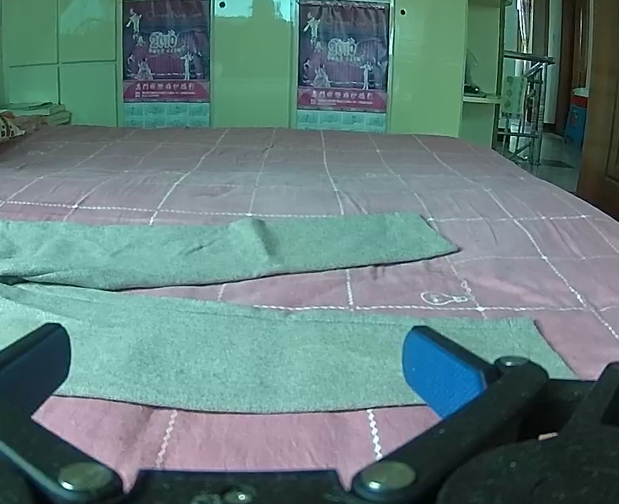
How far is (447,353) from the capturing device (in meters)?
0.117

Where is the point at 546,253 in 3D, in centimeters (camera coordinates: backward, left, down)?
(-72.2, -36.0, 0.7)

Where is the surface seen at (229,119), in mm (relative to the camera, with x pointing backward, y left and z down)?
(-2143, 341, -571)

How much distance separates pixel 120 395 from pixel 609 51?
3170 millimetres

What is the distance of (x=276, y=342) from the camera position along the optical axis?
488mm

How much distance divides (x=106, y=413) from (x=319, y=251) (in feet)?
1.324

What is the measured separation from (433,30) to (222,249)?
1.787 metres

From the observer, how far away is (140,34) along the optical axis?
1.968 metres

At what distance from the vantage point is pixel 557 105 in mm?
5279

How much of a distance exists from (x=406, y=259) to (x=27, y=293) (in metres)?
0.488

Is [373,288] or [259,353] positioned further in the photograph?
[373,288]

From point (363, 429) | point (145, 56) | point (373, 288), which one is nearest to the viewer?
point (363, 429)

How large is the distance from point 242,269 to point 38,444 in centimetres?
58.7

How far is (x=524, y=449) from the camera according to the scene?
64 millimetres

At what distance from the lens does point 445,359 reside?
11.8 centimetres

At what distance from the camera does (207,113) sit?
2.126 m

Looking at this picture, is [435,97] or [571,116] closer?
[435,97]

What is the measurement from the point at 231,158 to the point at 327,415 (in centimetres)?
91.7

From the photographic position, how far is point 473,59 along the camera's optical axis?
2.311 meters

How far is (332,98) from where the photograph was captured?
214.3 centimetres

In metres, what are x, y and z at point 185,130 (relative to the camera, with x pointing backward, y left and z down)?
(-1.555, 0.387, -0.381)

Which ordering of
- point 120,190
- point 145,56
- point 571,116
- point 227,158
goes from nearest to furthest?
point 120,190 < point 227,158 < point 145,56 < point 571,116

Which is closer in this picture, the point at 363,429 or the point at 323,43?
the point at 363,429
